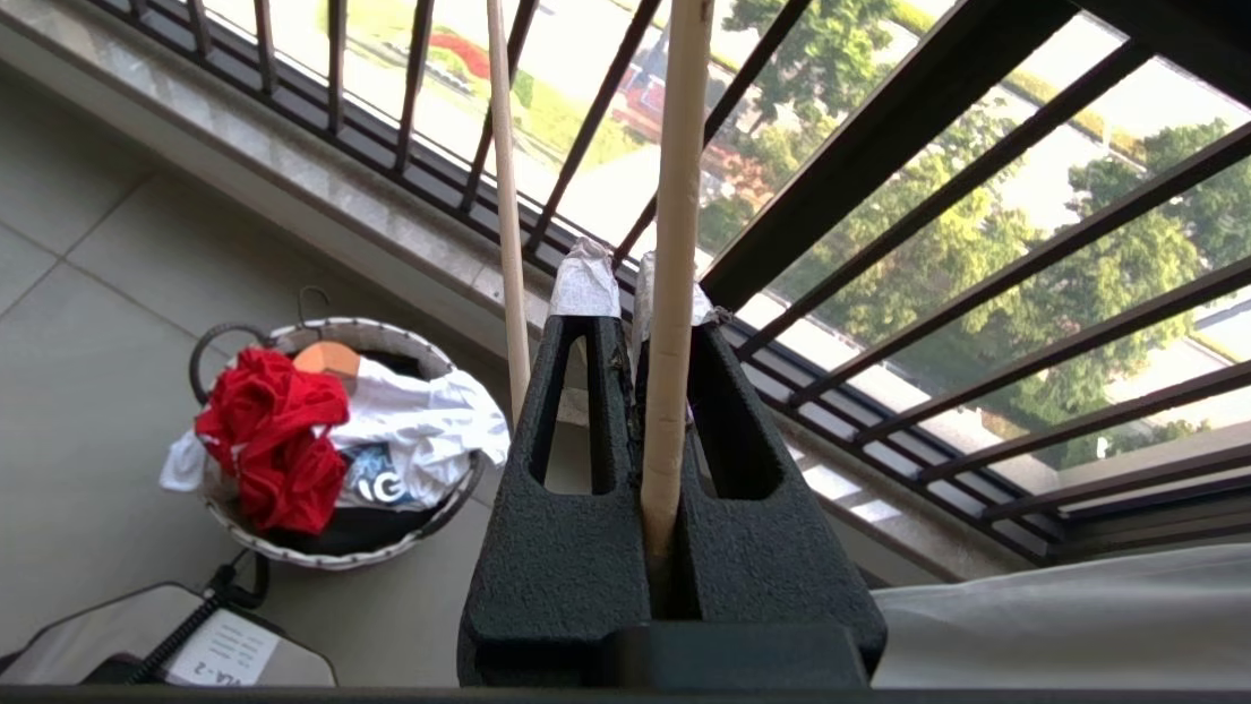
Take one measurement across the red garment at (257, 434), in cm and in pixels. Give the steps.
Actual size ≈ 18.9 cm
Edge pixels: (203, 413), (347, 470)
Apparent size = √((347 − 203)² + (470 − 413)²) = 155 px
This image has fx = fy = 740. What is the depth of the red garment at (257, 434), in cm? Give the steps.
Distance from the camera = focal length × actual size / apparent size = 740 × 18.9 / 155 = 90.2 cm
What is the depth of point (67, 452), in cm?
120.3
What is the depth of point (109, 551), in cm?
116.1
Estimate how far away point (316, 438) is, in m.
0.926
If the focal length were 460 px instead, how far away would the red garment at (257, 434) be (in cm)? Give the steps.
Distance from the camera = focal length × actual size / apparent size = 460 × 18.9 / 155 = 56.1 cm
